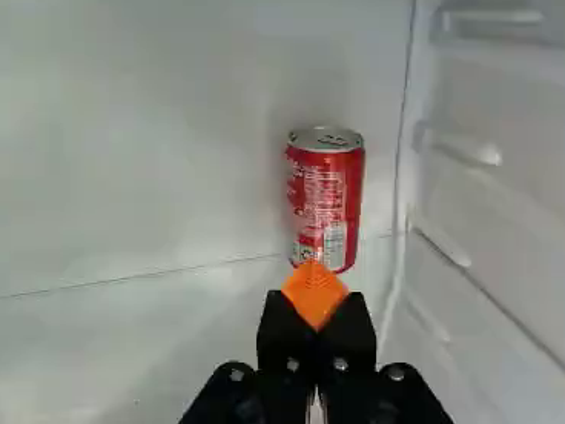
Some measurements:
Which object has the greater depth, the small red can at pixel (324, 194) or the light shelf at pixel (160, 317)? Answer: light shelf
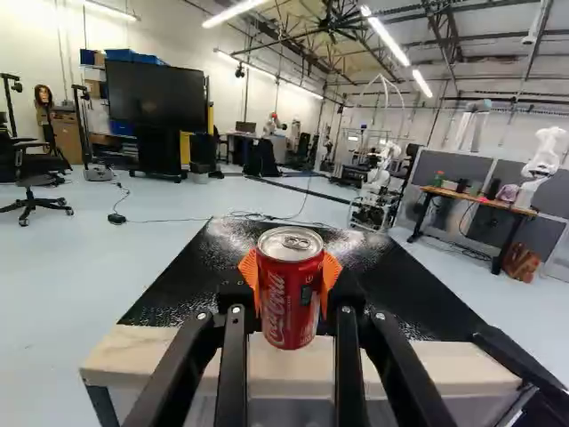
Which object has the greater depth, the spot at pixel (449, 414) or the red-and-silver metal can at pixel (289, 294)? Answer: red-and-silver metal can at pixel (289, 294)
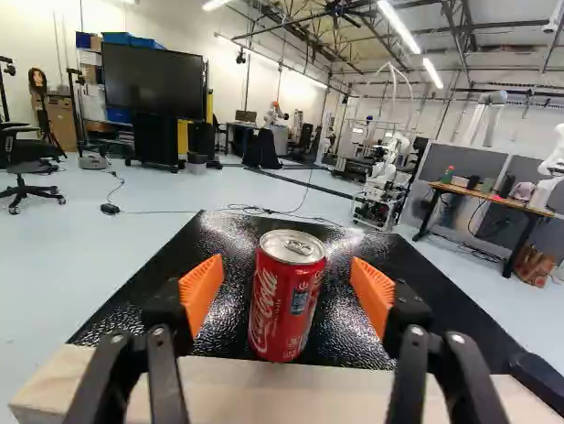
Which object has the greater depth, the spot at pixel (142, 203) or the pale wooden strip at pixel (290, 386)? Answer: spot at pixel (142, 203)
